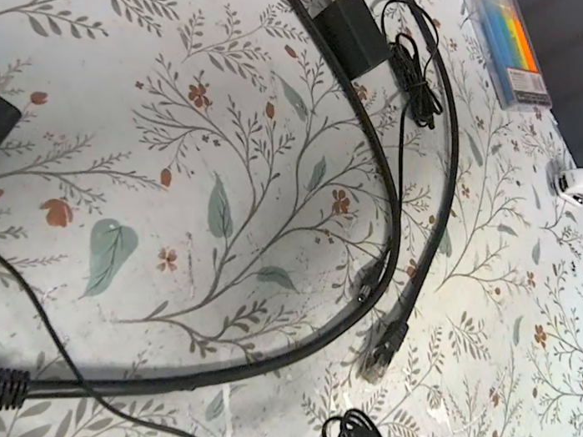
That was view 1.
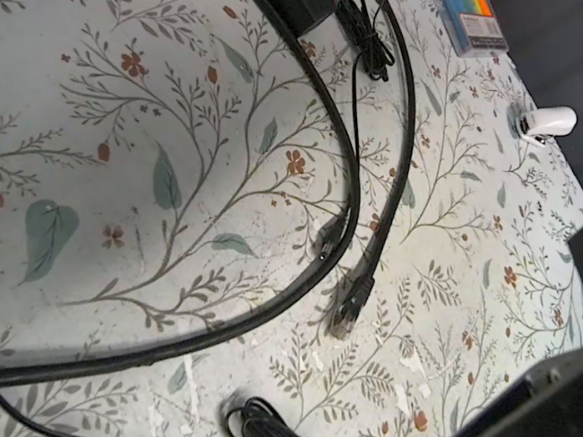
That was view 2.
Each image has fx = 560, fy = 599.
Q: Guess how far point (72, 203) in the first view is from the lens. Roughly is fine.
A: 10 in
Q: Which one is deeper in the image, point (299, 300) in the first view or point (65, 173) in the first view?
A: point (299, 300) in the first view
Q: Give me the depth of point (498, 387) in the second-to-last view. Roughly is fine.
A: 16 in
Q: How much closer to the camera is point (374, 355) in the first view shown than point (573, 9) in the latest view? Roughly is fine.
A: 11 in
